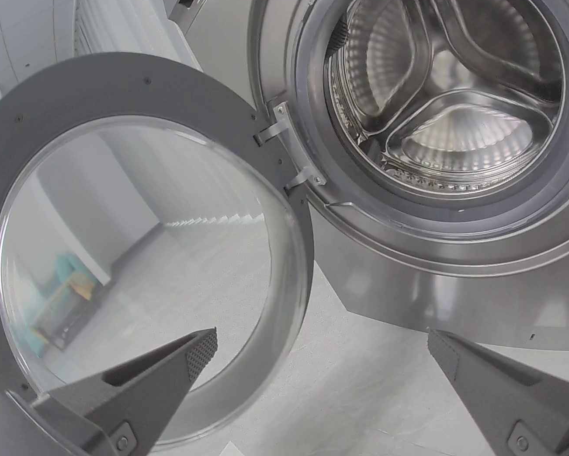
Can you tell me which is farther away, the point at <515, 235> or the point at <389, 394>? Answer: the point at <389, 394>
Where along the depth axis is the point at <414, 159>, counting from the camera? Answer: 43.8 centimetres
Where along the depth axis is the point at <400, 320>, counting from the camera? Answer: 44.5 centimetres
